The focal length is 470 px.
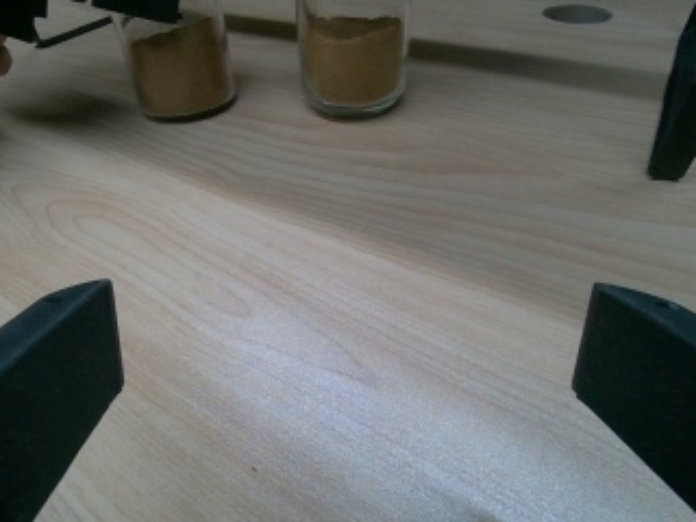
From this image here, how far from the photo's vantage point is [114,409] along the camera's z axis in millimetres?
114

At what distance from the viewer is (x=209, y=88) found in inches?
8.78

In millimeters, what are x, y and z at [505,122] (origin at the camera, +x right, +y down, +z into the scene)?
(72, -63, 224)

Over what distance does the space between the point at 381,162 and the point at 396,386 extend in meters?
0.106

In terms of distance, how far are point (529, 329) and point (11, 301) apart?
0.514ft

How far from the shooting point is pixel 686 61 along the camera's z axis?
10.21 inches

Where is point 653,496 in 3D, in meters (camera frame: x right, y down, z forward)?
(0.064, 0.050, 0.105)

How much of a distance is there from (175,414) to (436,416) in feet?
0.210

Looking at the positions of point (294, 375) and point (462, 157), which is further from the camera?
point (462, 157)

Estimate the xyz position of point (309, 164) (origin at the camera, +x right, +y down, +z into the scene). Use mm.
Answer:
(-16, -41, 198)

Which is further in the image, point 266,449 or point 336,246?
point 336,246

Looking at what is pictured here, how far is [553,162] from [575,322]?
86 mm

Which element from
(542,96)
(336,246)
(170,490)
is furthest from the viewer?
(542,96)

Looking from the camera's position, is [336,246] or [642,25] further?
[642,25]

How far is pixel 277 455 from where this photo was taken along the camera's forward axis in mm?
108

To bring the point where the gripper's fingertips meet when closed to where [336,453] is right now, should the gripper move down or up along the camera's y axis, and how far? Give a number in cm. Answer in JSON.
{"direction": "down", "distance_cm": 3.8}

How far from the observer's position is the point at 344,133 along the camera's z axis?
0.217 metres

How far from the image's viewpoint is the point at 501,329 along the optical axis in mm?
137

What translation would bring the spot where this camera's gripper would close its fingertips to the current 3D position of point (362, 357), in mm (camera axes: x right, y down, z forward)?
(5, 20, 16)

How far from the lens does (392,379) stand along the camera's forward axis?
0.124 metres

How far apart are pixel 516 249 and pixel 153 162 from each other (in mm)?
150

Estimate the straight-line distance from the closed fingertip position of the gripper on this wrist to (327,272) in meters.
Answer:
0.039

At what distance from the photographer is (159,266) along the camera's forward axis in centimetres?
15.2

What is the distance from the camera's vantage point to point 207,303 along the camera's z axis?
0.463 ft

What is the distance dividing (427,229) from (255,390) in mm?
83

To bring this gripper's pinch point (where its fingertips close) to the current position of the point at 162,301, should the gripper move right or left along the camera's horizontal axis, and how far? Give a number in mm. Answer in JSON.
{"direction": "left", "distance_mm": 55}

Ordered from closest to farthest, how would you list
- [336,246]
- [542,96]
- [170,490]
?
1. [170,490]
2. [336,246]
3. [542,96]
